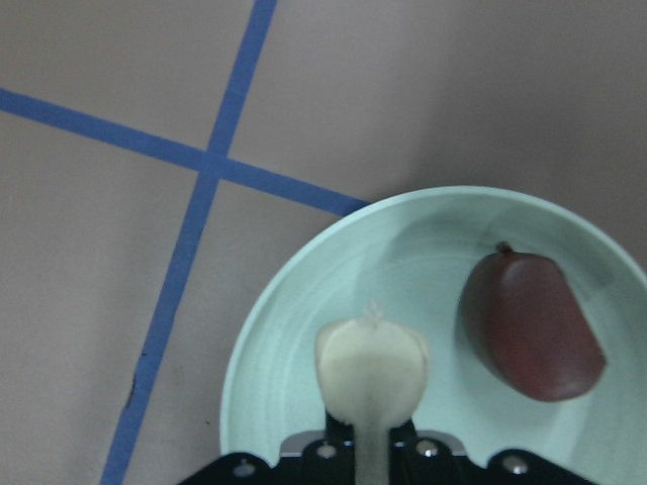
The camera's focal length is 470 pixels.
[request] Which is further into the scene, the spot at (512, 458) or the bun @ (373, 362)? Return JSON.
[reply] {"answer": "bun @ (373, 362)"}
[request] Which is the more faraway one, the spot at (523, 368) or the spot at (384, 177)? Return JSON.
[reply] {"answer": "spot at (384, 177)"}
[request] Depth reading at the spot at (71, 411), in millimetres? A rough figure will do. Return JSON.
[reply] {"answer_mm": 215}
